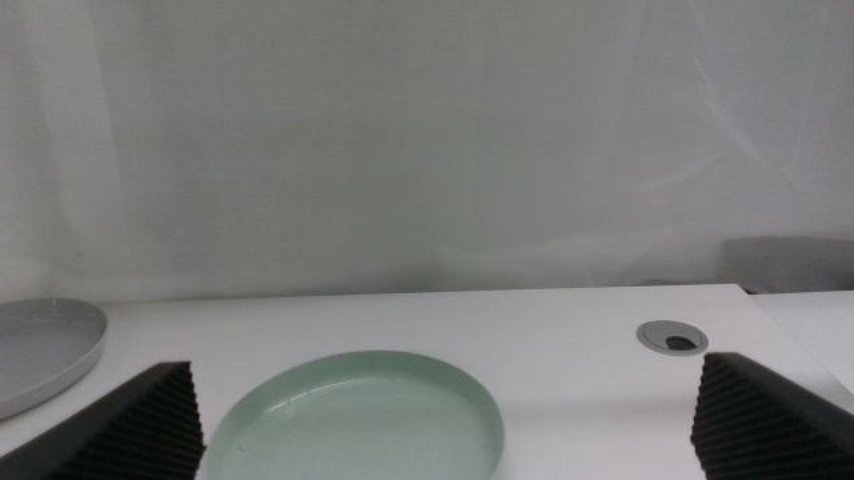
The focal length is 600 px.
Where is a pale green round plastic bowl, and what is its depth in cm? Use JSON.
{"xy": [358, 416], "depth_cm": 42.5}
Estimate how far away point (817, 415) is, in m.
0.09
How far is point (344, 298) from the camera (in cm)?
60.2
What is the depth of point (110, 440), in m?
0.09
